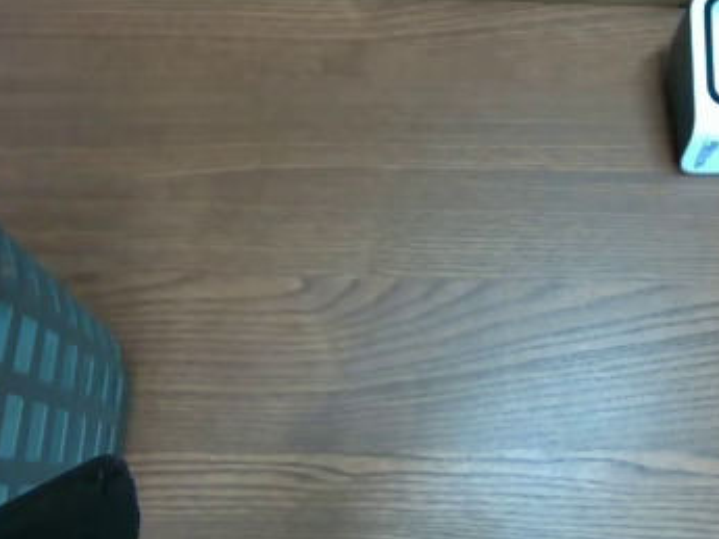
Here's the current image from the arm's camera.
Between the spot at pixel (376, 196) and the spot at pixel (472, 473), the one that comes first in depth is the spot at pixel (472, 473).
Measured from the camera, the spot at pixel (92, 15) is 599 millimeters away.
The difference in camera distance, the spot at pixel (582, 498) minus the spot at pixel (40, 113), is -144 millimeters.
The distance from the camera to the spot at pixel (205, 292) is 507 millimeters.
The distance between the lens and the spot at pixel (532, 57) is 543 millimeters.
